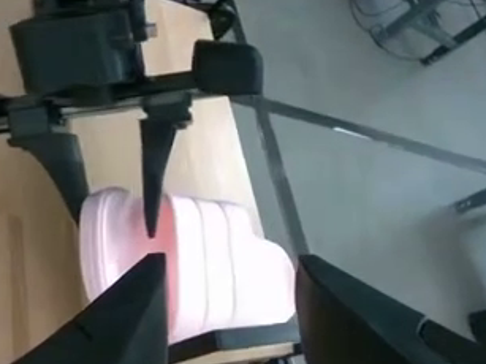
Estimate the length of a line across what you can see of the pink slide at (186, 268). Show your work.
Physical span ≈ 8.1 cm
Opposite edges: (177, 341), (196, 200)
Span in the image = sqrt((196 - 177)^2 + (341 - 200)^2) = 142 px
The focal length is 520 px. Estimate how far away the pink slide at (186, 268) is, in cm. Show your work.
Distance = focal length * physical span / span in the image = 520 * 8.1 / 142 = 29.7 cm
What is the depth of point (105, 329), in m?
0.07
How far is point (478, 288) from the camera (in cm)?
255.6
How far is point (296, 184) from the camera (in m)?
2.10
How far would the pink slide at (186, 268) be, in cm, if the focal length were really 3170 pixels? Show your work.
Distance = focal length * physical span / span in the image = 3170 * 8.1 / 142 = 180.8 cm
